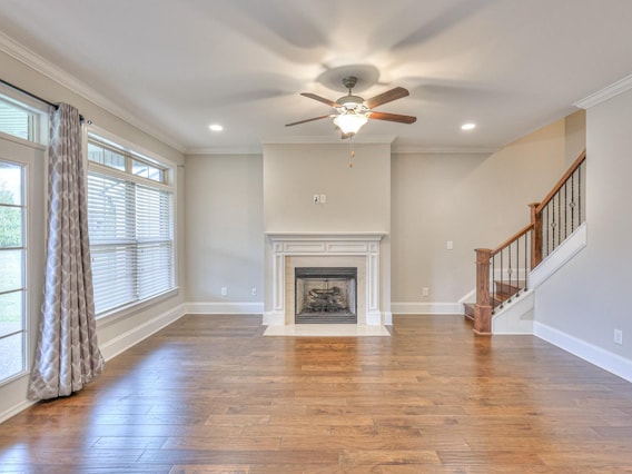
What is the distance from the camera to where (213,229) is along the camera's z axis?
5.21 m

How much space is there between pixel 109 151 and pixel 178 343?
2327 millimetres

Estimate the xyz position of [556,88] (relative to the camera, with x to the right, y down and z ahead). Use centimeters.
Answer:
(224, -138, 294)

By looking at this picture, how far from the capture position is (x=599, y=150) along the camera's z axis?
3.13m

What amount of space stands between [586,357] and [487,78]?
2931 mm

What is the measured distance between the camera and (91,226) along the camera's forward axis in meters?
3.30

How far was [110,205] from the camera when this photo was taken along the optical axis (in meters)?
3.58

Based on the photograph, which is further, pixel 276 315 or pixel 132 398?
pixel 276 315

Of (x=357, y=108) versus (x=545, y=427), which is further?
(x=357, y=108)

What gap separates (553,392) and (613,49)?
2.68 meters

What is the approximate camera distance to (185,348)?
3.66 m

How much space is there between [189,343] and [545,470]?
348cm

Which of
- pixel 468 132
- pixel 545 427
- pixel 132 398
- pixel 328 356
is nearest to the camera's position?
pixel 545 427

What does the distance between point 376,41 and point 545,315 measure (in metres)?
3.72

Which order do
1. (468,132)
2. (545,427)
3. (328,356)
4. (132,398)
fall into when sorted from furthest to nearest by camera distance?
(468,132) → (328,356) → (132,398) → (545,427)

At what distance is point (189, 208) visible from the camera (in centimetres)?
521

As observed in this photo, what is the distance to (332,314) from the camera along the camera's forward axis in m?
4.69

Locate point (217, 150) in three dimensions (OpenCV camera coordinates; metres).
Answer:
(-1.57, -1.38, 5.11)

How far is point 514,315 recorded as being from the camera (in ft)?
13.4

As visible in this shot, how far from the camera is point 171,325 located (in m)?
4.57

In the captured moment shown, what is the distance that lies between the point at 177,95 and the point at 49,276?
1949 mm

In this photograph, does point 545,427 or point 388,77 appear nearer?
point 545,427

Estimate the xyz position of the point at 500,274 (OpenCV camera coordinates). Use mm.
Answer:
(2948, 595, 5064)
